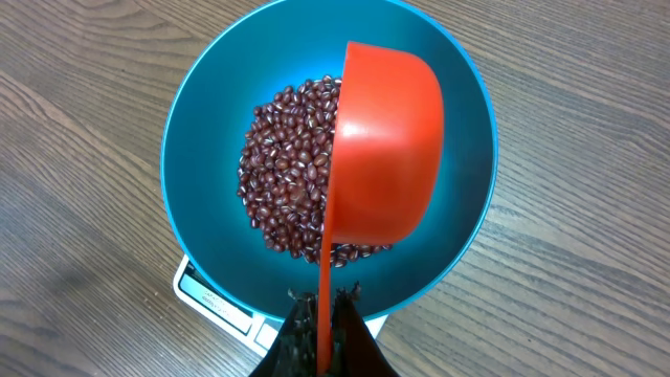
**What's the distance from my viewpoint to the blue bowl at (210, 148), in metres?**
0.206 metres

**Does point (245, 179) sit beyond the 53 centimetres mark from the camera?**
no

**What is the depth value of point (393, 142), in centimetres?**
9.8 centimetres

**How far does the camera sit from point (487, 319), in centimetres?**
23.4 centimetres

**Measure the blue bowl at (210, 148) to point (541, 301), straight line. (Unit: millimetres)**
240 millimetres

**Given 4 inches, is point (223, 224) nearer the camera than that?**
no

